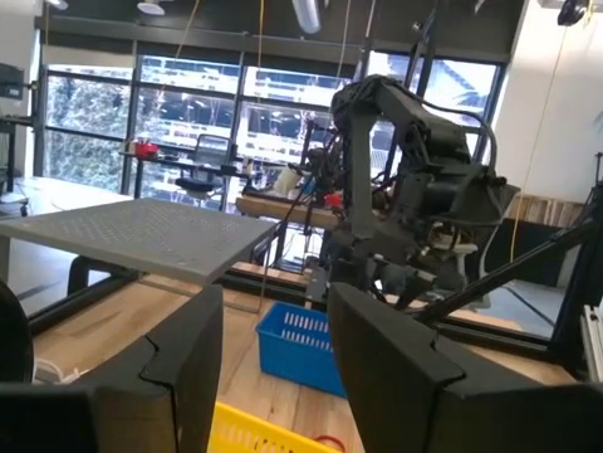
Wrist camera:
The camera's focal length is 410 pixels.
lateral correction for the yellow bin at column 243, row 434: Left: 1.1 cm
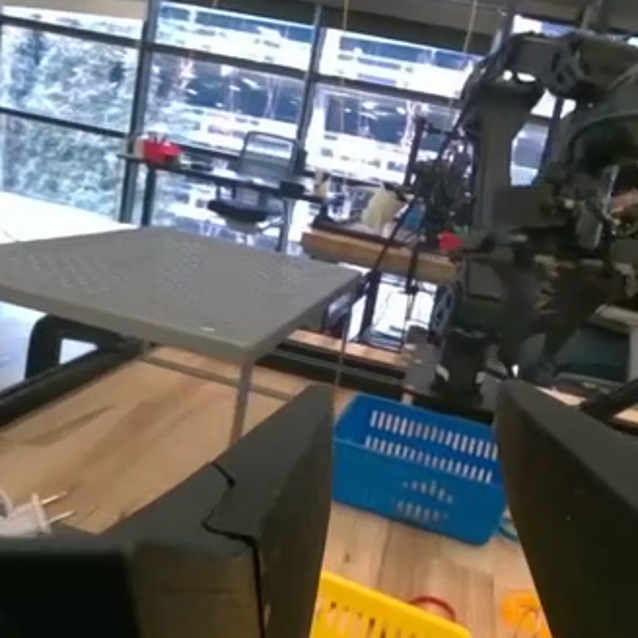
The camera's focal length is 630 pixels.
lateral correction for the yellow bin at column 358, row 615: Left: 1.4 cm
